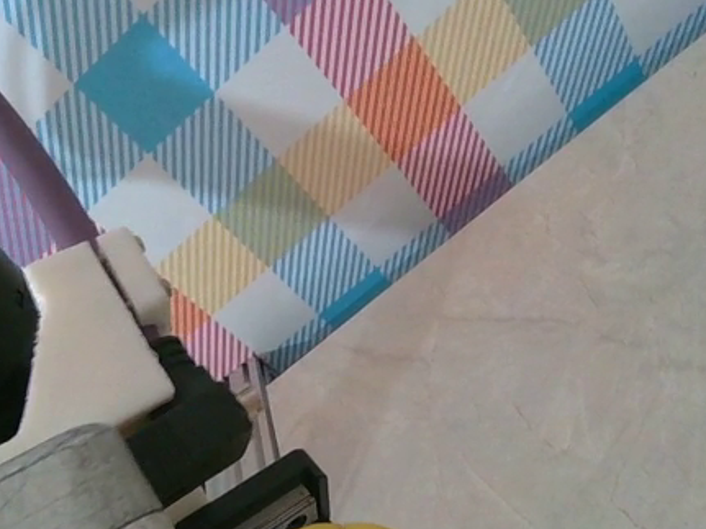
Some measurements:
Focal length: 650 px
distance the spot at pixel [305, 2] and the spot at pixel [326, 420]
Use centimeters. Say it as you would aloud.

thirty-eight centimetres

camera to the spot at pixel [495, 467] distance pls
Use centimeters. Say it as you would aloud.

forty-five centimetres

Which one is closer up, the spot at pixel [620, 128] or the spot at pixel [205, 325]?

the spot at pixel [620, 128]

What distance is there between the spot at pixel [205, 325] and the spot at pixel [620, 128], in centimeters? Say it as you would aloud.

forty-seven centimetres

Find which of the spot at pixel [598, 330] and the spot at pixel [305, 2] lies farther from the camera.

the spot at pixel [305, 2]

